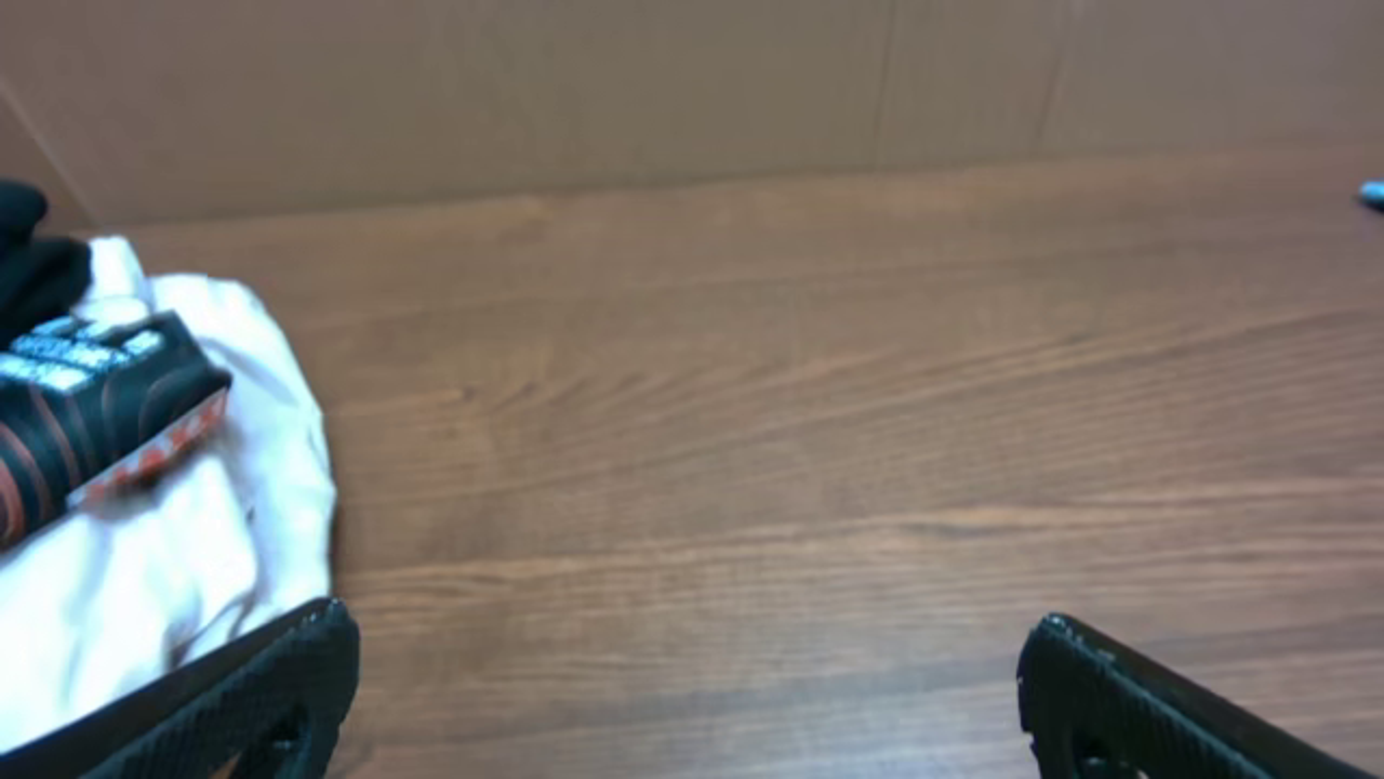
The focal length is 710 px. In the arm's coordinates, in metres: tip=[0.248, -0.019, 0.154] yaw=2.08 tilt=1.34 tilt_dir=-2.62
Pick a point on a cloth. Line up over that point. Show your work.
Cloth: at (156, 574)
Spot straight below the gripper: below the image
Offset right in the image ≈ -0.184 m
Offset up in the image ≈ 0.089 m
Image right, in the arm's axes = (cos(yaw), sin(yaw)) = (cos(2.08), sin(2.08)) = (-0.487, 0.873)
Image up, in the arm's axes = (-sin(yaw), cos(yaw)) = (-0.873, -0.487)
Move = offset right × image right + offset up × image up = -0.184 × (-0.487, 0.873) + 0.089 × (-0.873, -0.487) = (0.012, -0.204) m
Target = tip + move = (0.248, -0.019) + (0.012, -0.204) = (0.260, -0.223) m
Distance to move = √(0.012² + (-0.204)²) = 0.204 m
Already lined up (within 0.02 m)? 0.204 ≥ 0.02, so no
